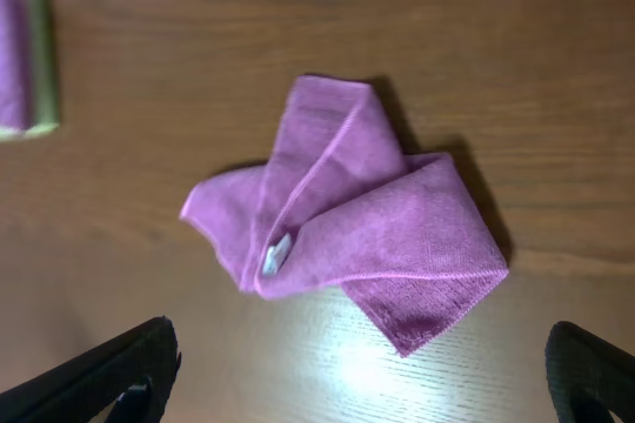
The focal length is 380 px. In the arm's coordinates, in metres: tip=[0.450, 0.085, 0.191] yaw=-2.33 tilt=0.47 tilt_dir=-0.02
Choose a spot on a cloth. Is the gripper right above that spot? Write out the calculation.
Cloth: at (373, 206)
Where the gripper would land: (441, 243)
Error right in the image ≈ -0.044 m
Error up in the image ≈ 0.024 m
Image right, in the arm's axes = (cos(yaw), sin(yaw)) = (cos(-2.33), sin(-2.33)) = (-0.688, -0.725)
Image up, in the arm's axes = (-sin(yaw), cos(yaw)) = (0.725, -0.688)
Move = error right × image right + error up × image up = -0.044 × (-0.688, -0.725) + 0.024 × (0.725, -0.688) = (0.048, 0.015) m
Goal = tip + move = (0.450, 0.085) + (0.048, 0.015) = (0.498, 0.100) m
Length of the move = √(0.048² + 0.015²) = 0.050 m
Lined up (within 0.02 m)? 0.050 ≥ 0.02, so no
